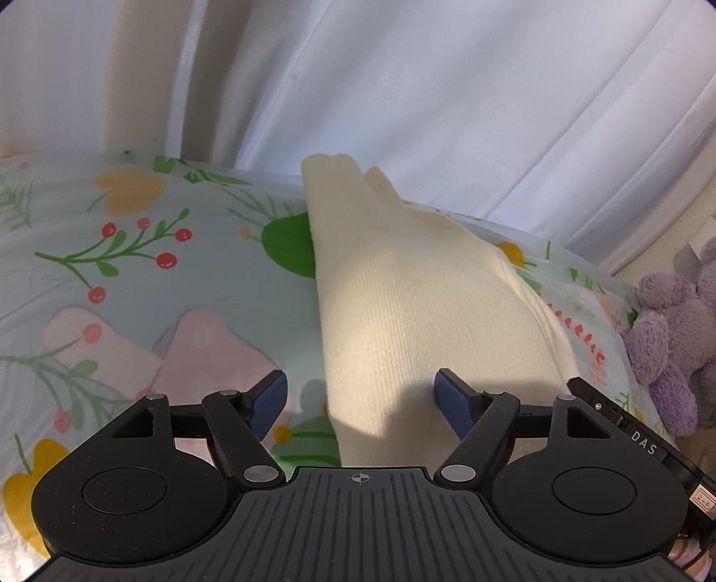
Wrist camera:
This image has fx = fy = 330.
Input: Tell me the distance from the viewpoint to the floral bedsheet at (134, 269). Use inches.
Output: Roughly 7.0 in
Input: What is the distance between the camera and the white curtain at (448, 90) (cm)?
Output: Roughly 28.4 cm
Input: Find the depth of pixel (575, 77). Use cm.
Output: Roughly 26.0 cm
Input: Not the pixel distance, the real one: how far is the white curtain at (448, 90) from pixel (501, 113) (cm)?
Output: Roughly 7.5 cm
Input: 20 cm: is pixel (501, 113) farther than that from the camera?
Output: Yes
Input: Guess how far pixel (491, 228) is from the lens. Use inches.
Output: Roughly 17.0 in
